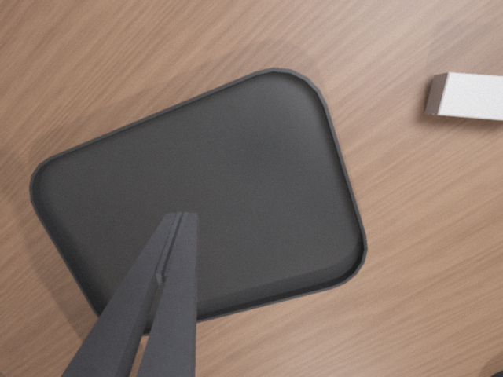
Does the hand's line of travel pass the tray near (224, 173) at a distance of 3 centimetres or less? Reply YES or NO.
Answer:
NO
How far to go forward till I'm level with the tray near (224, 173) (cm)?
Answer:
13.2 centimetres
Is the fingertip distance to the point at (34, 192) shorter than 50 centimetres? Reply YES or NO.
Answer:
YES
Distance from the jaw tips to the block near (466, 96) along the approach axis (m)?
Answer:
0.112 metres
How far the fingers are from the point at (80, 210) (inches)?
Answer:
8.4 inches
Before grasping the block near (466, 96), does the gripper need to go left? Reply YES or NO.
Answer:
NO
